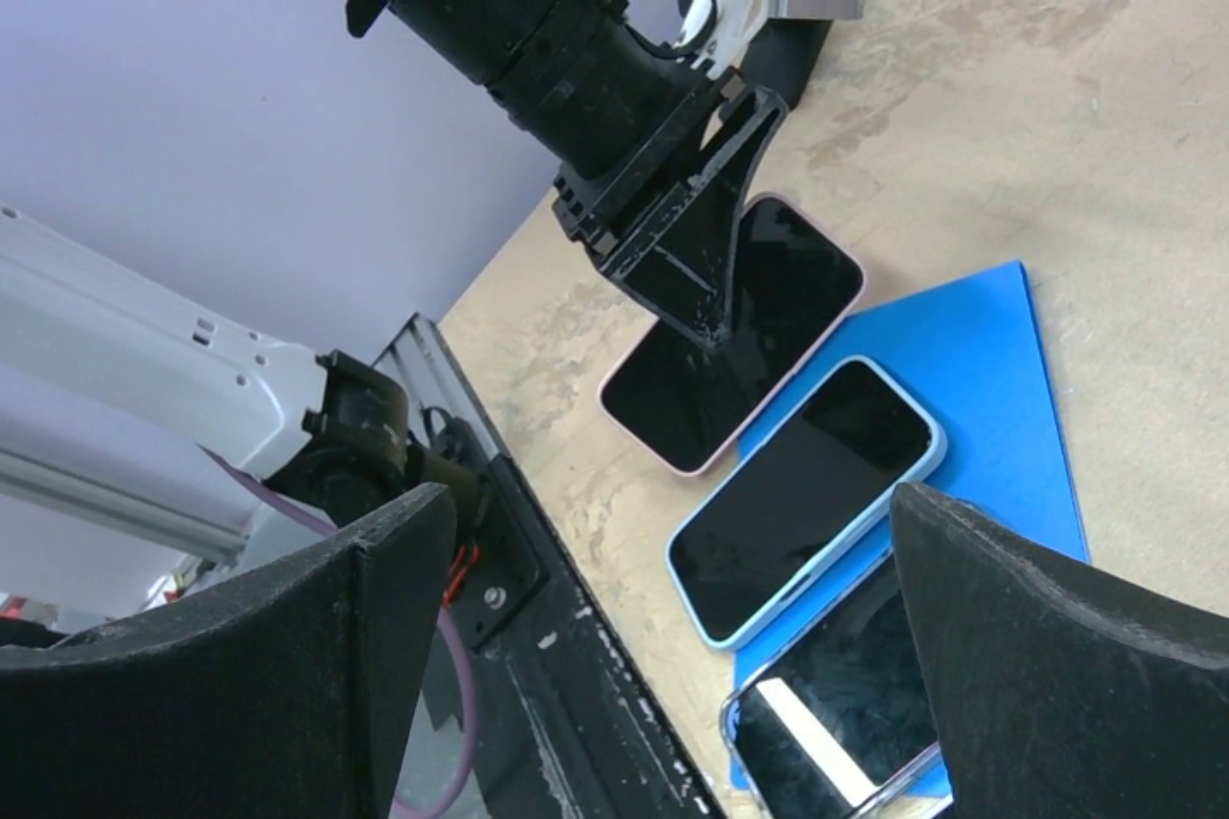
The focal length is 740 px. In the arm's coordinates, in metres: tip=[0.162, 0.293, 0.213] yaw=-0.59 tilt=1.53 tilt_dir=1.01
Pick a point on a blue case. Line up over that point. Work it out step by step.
Blue case: at (813, 563)
Going straight down, the gripper lands at: (988, 712)
Gap right in the picture ≈ -0.056 m
Gap up in the picture ≈ 0.069 m
Picture right, in the arm's axes = (cos(yaw), sin(yaw)) = (cos(-0.59), sin(-0.59)) = (0.831, -0.556)
Picture up, in the arm's axes = (-sin(yaw), cos(yaw)) = (0.556, 0.831)
Move = gap right × picture right + gap up × picture up = -0.056 × (0.831, -0.556) + 0.069 × (0.556, 0.831) = (-0.008, 0.088) m
New position = tip + move = (0.162, 0.293) + (-0.008, 0.088) = (0.154, 0.381) m
Distance to move = √((-0.008)² + 0.088²) = 0.088 m
Lined up before moving (within 0.02 m)? 0.088 ≥ 0.02, so no
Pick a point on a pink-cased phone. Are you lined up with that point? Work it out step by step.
Pink-cased phone: at (864, 289)
Going straight down, the gripper lands at: (988, 712)
Gap right in the picture ≈ -0.010 m
Gap up in the picture ≈ 0.228 m
Picture right, in the arm's axes = (cos(yaw), sin(yaw)) = (cos(-0.59), sin(-0.59)) = (0.831, -0.556)
Picture up, in the arm's axes = (-sin(yaw), cos(yaw)) = (0.556, 0.831)
Move = gap right × picture right + gap up × picture up = -0.010 × (0.831, -0.556) + 0.228 × (0.556, 0.831) = (0.118, 0.195) m
New position = tip + move = (0.162, 0.293) + (0.118, 0.195) = (0.280, 0.488) m
Distance to move = √(0.118² + 0.195²) = 0.228 m
Lined up (within 0.02 m)? 0.228 ≥ 0.02, so no
